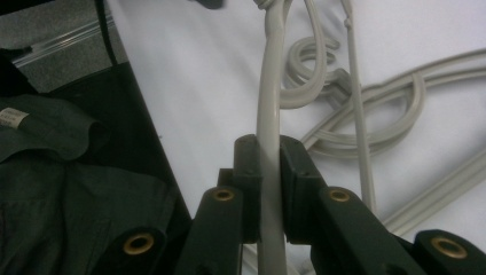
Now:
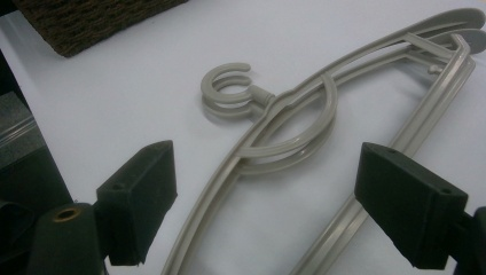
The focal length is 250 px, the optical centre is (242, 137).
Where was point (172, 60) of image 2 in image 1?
[258, 16]
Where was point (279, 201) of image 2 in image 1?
[339, 184]
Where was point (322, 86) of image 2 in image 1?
[410, 85]
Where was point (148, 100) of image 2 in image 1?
[231, 55]
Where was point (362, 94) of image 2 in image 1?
[447, 102]
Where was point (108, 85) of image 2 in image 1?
[193, 30]
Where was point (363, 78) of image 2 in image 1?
[453, 84]
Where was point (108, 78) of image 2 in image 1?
[193, 22]
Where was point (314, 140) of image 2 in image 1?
[389, 139]
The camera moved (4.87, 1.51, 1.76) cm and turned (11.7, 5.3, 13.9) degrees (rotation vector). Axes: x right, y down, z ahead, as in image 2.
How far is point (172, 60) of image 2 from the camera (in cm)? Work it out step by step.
In image 1: (258, 16)
Lens distortion: small
Corrected for the turn = (258, 16) rotated by (-11.7, -5.3, -13.9) degrees = (213, 76)
Disparity in x = 213 − 172 = 41 px
Pixels from centre = 213 − 242 = -29 px
Depth = (focal length × move right − pixels from centre × move ahead) ÷ disparity = (250 × 4.87 − (-29) × 1.76) ÷ 41 = (1217.5 − (-51.04)) ÷ 41 = 1268.54 ÷ 41 = 30.9 cm
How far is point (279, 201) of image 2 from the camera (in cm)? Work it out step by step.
In image 1: (339, 184)
Lens distortion: small
Corrected for the turn = (339, 184) rotated by (-11.7, -5.3, -13.9) degrees = (332, 214)
Disparity in x = 332 − 279 = 53 px
Pixels from centre = 332 − 242 = 90 px
Depth = (focal length × move right − pixels from centre × move ahead) ÷ disparity = (250 × 4.87 − 90 × 1.76) ÷ 53 = (1217.5 − 158.4) ÷ 53 = 1059.1 ÷ 53 = 20.0 cm
